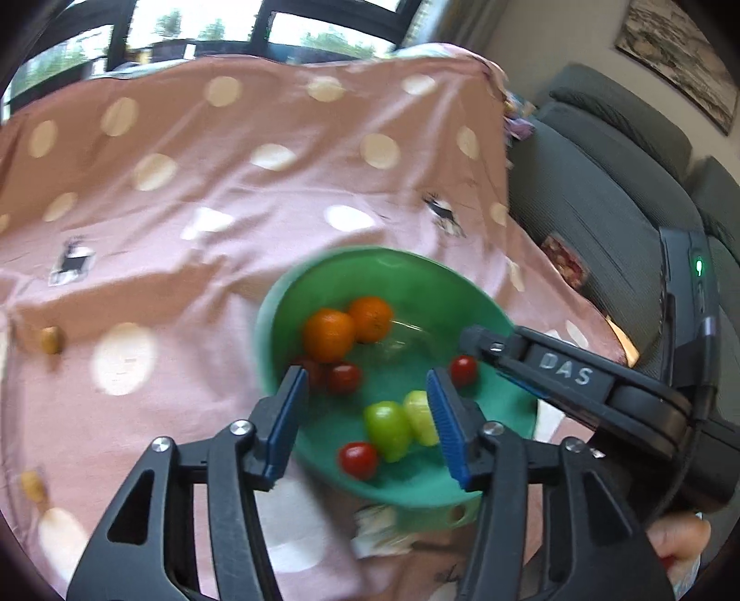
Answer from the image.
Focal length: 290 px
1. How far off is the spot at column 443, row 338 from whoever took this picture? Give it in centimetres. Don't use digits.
Twenty-seven centimetres.
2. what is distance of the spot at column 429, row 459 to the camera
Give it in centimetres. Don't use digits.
Twenty centimetres.
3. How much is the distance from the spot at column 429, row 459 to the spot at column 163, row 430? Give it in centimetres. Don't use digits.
Twenty centimetres.
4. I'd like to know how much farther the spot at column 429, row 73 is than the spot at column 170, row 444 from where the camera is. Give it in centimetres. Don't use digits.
Thirty-eight centimetres.
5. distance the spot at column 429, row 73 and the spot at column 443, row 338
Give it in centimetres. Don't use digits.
Fifty-five centimetres.
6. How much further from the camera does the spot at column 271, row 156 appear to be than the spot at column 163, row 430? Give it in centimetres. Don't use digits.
Twenty-four centimetres.
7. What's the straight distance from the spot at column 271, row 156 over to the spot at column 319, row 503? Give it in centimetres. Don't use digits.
Forty-six centimetres.
